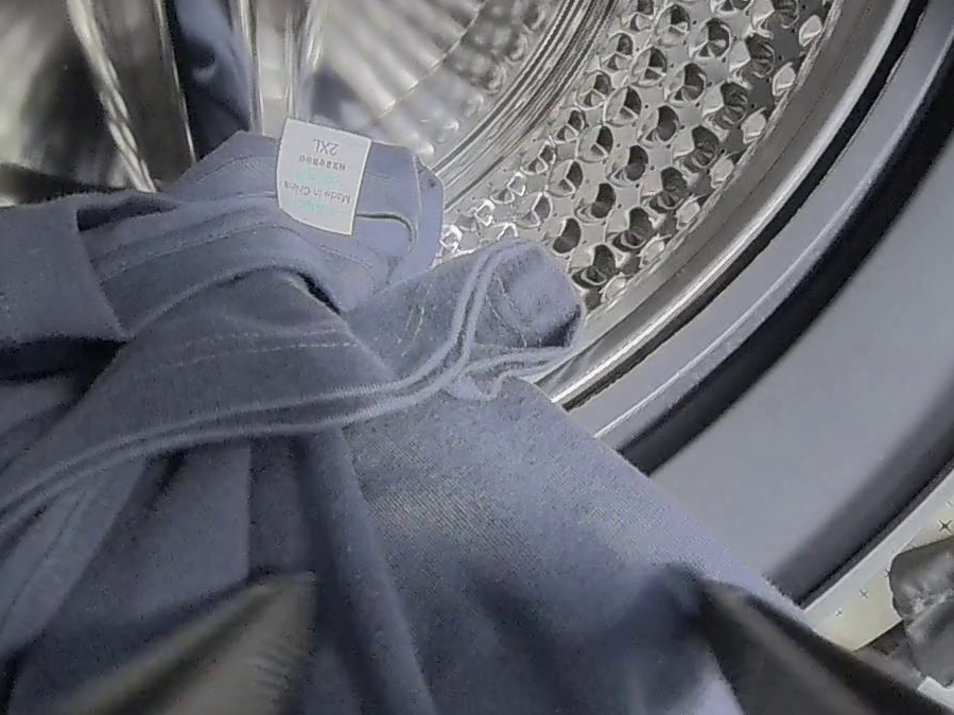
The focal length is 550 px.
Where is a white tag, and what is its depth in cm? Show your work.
Pixel: (319, 176)
Opposite edges: (277, 168), (361, 186)
Apparent size = sqrt((361 - 277)^2 + (186 - 168)^2) = 86 px
True size ≈ 2.7 cm
Depth = focal length * true size / apparent size = 550 * 2.7 / 86 = 17.3 cm
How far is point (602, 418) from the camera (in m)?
0.134
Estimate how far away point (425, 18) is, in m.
0.294
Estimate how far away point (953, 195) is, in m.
0.096
